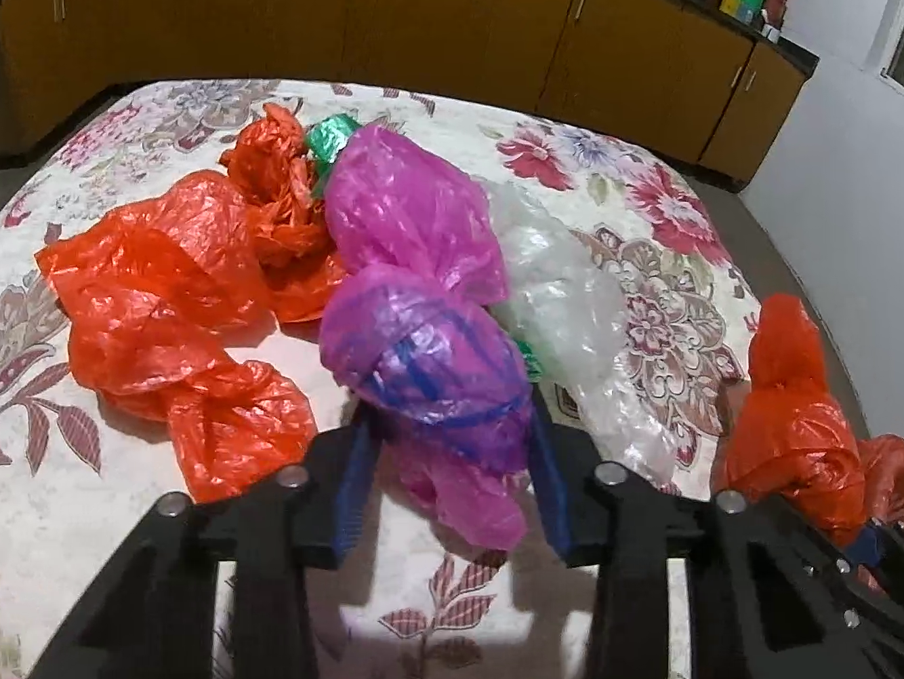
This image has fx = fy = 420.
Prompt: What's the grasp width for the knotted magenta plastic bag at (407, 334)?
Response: approx. 0.042 m

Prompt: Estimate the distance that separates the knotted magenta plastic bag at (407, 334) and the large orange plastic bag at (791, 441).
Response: approx. 0.134 m

